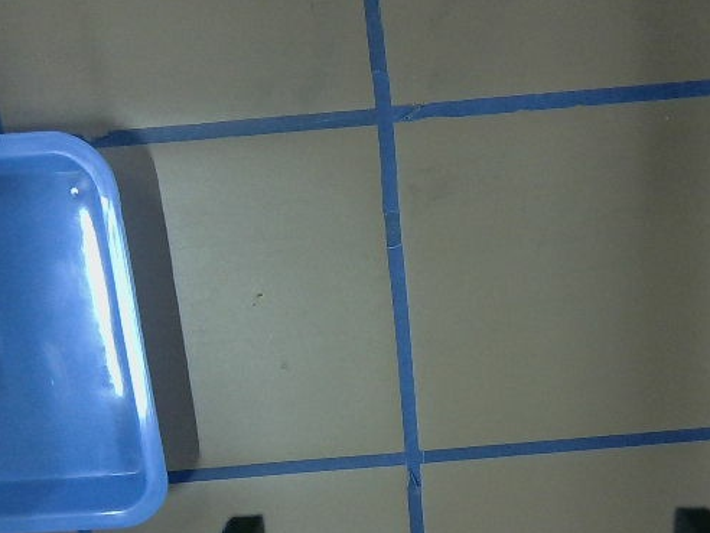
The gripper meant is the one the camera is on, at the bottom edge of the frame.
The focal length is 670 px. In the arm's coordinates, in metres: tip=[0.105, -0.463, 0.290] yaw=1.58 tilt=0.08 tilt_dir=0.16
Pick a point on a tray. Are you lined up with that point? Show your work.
Tray: at (38, 371)
Where the gripper would land: (428, 289)
Gap right in the picture ≈ -0.270 m
Gap up in the picture ≈ -0.051 m
Picture right, in the arm's axes = (cos(yaw), sin(yaw)) = (cos(1.58), sin(1.58)) = (-0.009, 1.000)
Picture up, in the arm's axes = (-sin(yaw), cos(yaw)) = (-1.000, -0.009)
Move = gap right × picture right + gap up × picture up = -0.270 × (-0.009, 1.000) + (-0.051) × (-1.000, -0.009) = (0.053, -0.270) m
Target = tip + move = (0.105, -0.463) + (0.053, -0.270) = (0.158, -0.733) m
Distance to move = √(0.053² + (-0.270)²) = 0.275 m
Lined up (within 0.02 m)? 0.275 ≥ 0.02, so no
